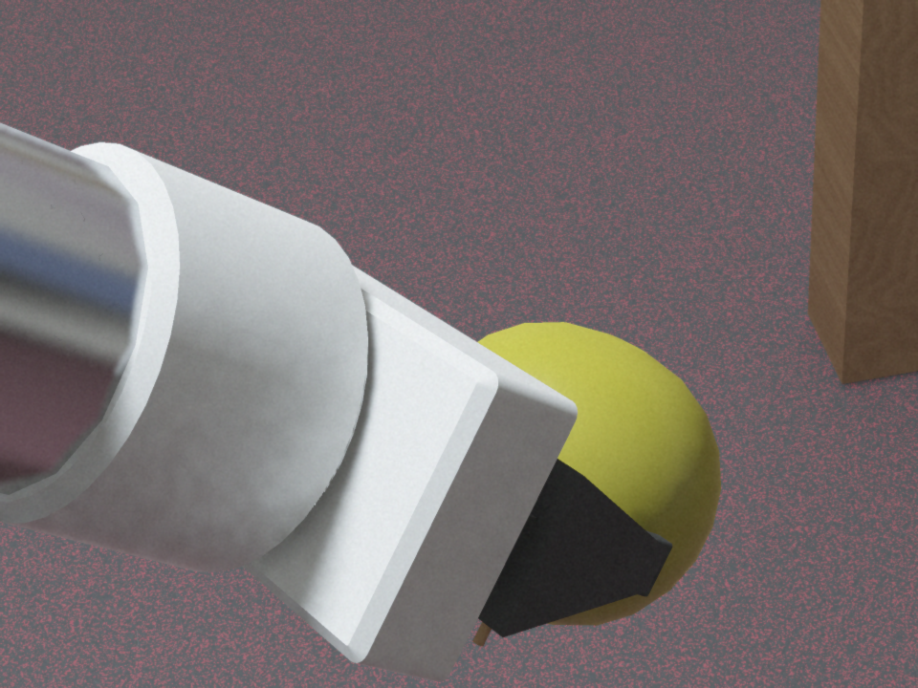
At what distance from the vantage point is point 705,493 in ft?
1.409

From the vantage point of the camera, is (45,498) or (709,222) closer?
(45,498)

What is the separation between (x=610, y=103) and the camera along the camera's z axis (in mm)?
2109

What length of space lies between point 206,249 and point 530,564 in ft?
0.263

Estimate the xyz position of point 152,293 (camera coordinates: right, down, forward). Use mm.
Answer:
(-48, -8, 339)

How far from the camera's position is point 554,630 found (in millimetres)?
1589

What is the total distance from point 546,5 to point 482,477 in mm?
1940

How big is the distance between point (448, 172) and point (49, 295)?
5.645 feet

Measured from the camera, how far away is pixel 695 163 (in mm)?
2022

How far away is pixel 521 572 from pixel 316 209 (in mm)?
1649

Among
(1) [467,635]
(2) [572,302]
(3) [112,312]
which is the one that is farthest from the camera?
(2) [572,302]

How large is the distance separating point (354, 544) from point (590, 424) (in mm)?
72

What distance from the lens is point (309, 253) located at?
0.369 meters

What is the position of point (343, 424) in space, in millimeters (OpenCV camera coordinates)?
(-19, 14, 364)

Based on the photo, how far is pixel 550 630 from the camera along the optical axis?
62.55 inches

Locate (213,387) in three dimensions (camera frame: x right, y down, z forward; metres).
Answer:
(-0.039, 0.007, 0.344)

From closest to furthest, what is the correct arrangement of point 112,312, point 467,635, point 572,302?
point 112,312
point 467,635
point 572,302

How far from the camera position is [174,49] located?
2244mm

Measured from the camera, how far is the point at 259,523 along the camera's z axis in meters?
0.364

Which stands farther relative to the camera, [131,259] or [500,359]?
[500,359]

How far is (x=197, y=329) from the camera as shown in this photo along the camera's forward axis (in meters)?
0.342

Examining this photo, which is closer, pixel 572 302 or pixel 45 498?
pixel 45 498
